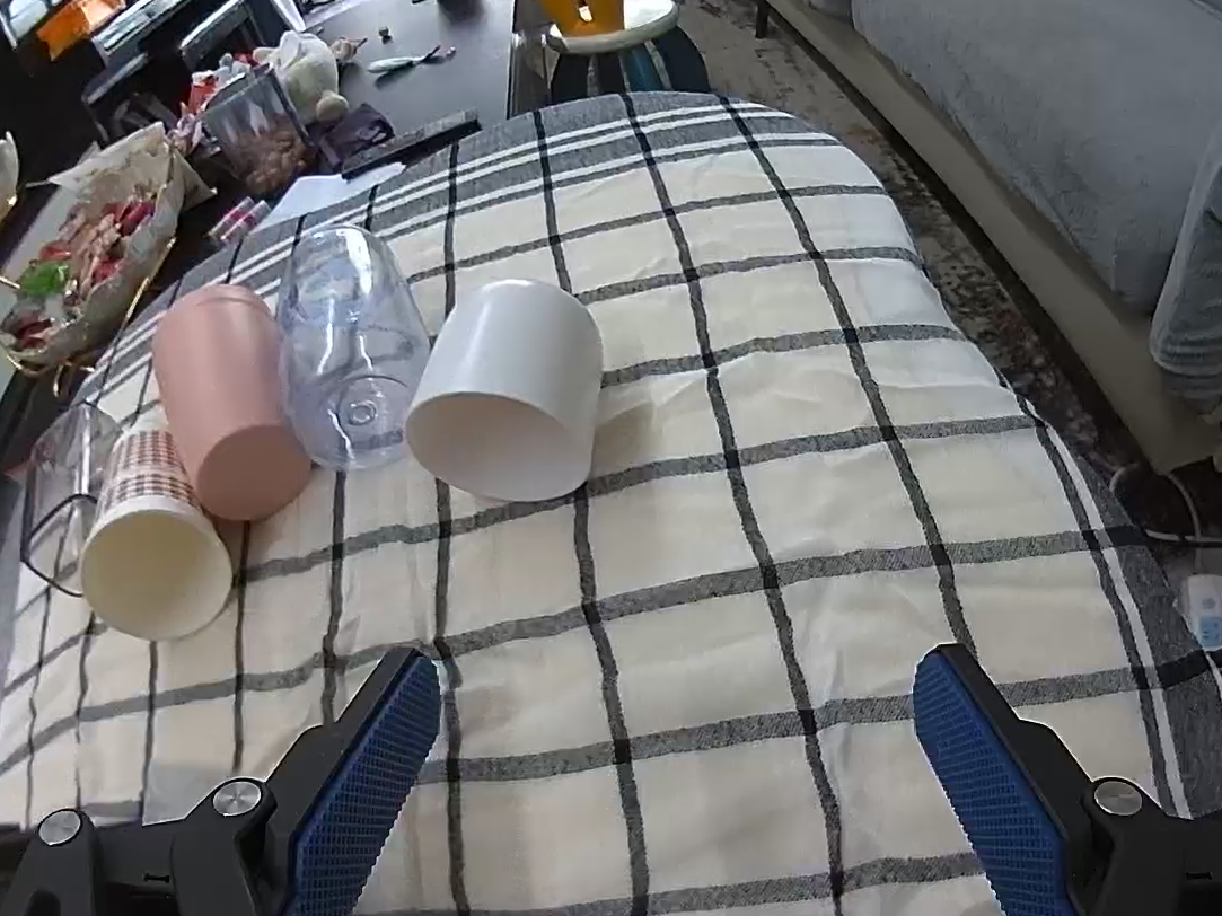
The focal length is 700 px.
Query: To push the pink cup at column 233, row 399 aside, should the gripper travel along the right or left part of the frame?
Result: left
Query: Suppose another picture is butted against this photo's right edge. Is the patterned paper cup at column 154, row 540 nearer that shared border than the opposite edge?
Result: no
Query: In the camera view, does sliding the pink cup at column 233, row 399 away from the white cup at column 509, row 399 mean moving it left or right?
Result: left
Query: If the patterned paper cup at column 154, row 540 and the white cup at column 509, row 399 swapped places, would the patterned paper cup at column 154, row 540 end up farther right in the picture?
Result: yes
